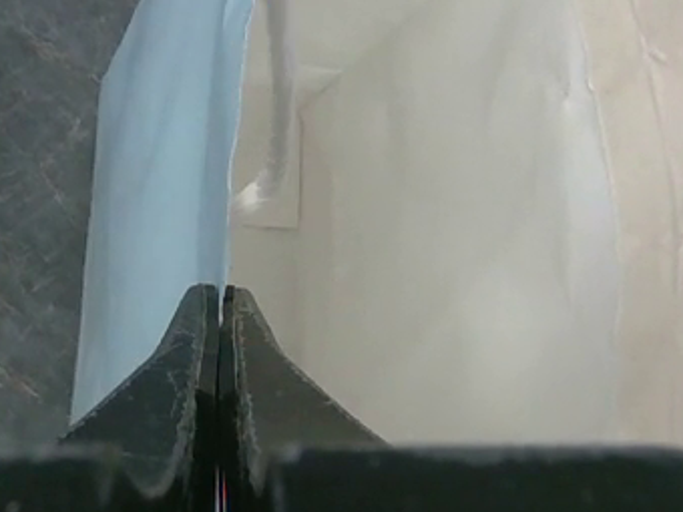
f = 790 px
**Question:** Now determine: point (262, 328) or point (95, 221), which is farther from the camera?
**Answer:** Point (95, 221).

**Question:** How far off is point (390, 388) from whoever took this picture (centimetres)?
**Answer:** Approx. 34.1 cm.

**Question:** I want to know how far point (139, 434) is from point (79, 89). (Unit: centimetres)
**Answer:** Approx. 35.5 cm.

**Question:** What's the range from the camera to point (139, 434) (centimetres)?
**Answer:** Approx. 8.2 cm.

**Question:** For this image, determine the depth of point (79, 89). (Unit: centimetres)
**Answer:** Approx. 39.9 cm.

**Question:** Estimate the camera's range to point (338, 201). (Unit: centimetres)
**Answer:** Approx. 35.6 cm.

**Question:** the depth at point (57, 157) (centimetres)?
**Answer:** Approx. 38.8 cm.

